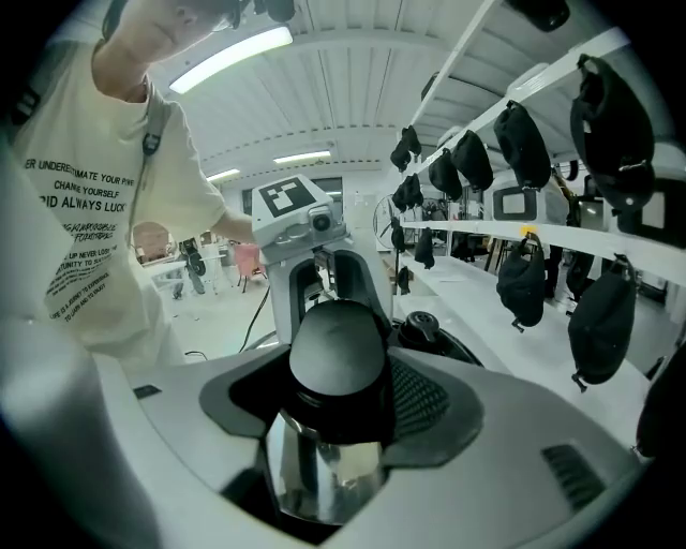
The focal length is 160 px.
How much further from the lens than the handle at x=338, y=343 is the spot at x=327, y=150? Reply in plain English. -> The additional distance from the camera to the spot at x=327, y=150, beyond the handle at x=338, y=343, is 2.68 m.
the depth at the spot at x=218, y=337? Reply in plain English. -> From where the picture was taken, the spot at x=218, y=337 is about 1.46 m away.
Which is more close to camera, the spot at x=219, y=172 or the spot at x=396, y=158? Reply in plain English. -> Looking at the spot at x=219, y=172 and the spot at x=396, y=158, the camera sits closer to the spot at x=396, y=158.
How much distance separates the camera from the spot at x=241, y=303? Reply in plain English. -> In this image, the depth of the spot at x=241, y=303 is roughly 2.21 m.
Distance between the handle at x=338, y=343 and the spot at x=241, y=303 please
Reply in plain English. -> Measured point to point, the handle at x=338, y=343 and the spot at x=241, y=303 are 2.64 m apart.
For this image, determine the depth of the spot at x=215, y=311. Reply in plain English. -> From the viewpoint of this photo, the spot at x=215, y=311 is 1.98 m away.
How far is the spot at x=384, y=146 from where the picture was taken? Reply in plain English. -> The z-distance from the camera to the spot at x=384, y=146 is 3.16 m.
